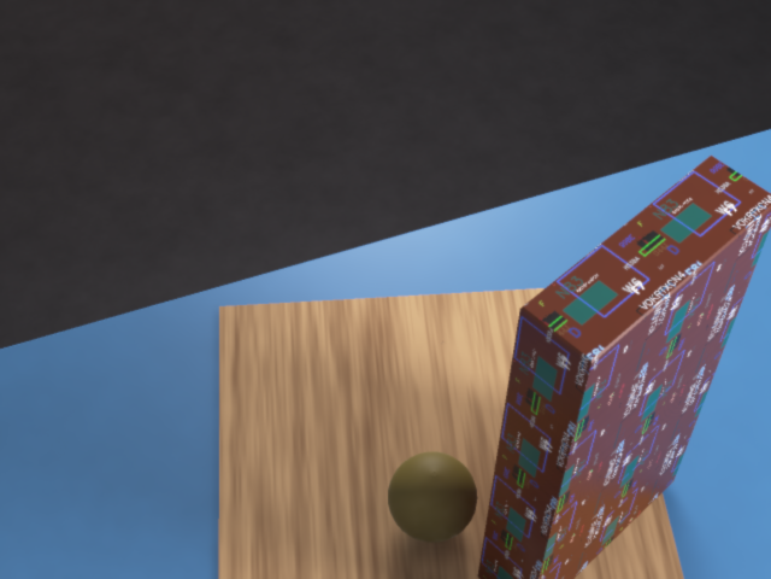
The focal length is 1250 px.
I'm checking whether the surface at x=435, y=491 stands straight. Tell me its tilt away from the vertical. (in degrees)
67
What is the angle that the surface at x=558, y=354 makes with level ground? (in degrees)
90
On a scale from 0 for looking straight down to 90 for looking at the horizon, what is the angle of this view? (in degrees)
39
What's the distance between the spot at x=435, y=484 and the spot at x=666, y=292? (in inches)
7.2
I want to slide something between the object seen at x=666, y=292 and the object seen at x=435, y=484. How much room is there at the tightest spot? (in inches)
0.6
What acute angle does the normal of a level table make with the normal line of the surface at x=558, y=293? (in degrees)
0
